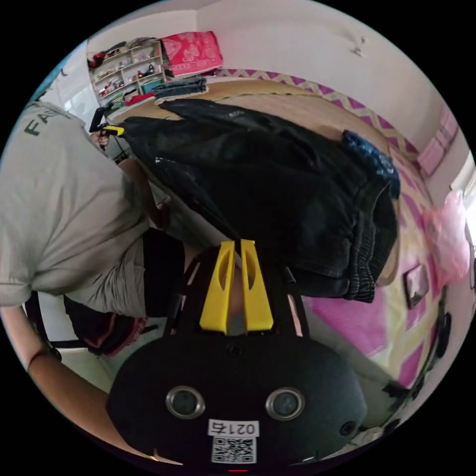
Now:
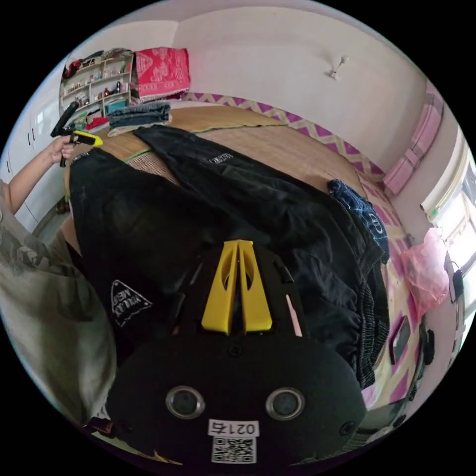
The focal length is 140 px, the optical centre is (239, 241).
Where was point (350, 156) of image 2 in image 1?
[385, 131]
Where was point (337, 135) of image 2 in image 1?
[371, 109]
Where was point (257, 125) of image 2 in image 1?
[286, 93]
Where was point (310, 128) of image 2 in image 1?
[344, 101]
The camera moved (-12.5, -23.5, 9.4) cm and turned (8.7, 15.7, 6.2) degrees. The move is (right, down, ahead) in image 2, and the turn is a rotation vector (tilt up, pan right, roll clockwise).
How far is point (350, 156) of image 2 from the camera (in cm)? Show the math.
Same point in image 1: (385, 131)
Lens distortion: too large to triangulate
Depth by eye ≈ 141.1 cm
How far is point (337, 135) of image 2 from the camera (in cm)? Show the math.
Same point in image 1: (371, 109)
Lens distortion: too large to triangulate
Depth by eye ≈ 133.3 cm
